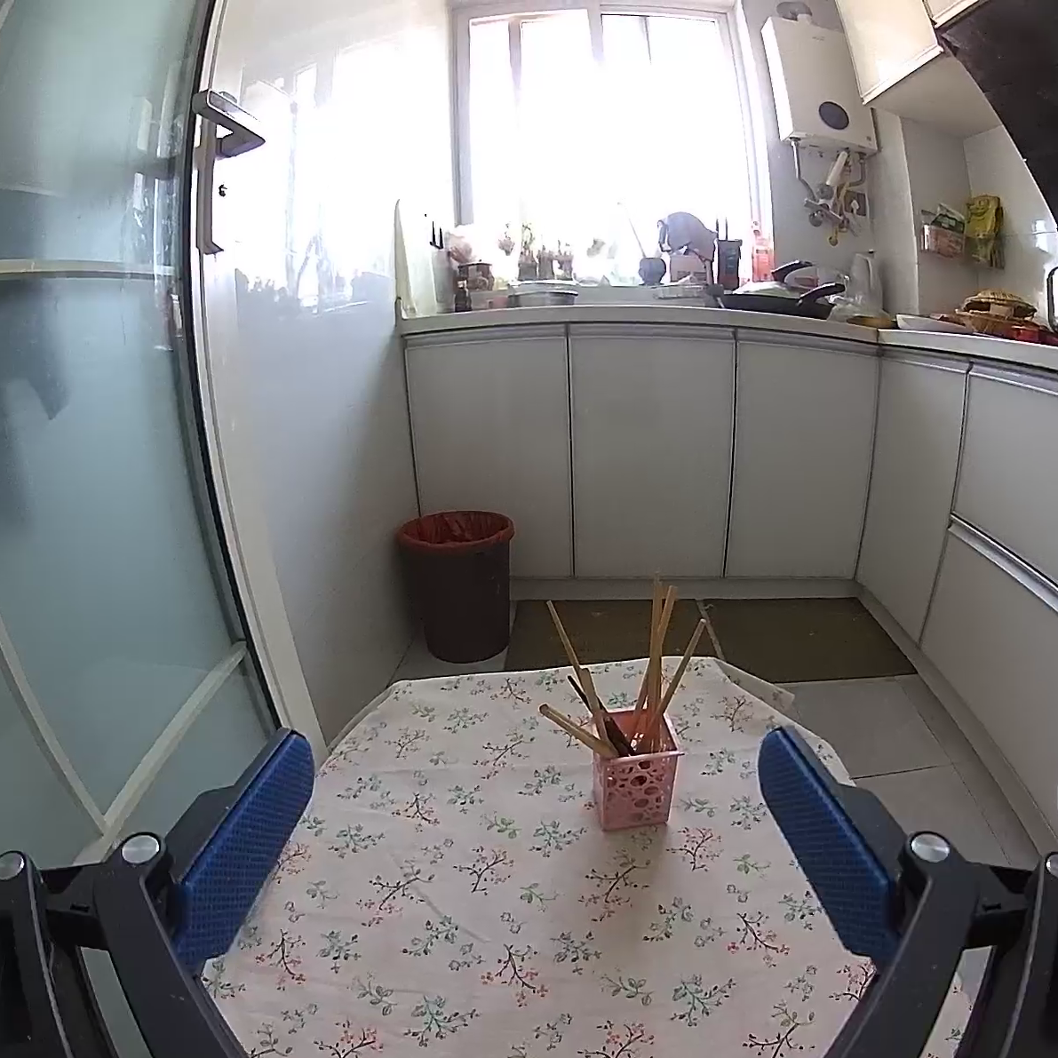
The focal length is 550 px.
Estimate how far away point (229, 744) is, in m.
0.465
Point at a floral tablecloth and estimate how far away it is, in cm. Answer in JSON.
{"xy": [485, 925], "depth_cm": 40.8}
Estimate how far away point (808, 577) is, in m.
1.417
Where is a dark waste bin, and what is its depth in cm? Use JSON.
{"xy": [457, 583], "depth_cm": 117.9}
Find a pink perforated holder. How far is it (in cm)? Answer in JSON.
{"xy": [634, 787], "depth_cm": 48.4}
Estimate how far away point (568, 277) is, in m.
1.666
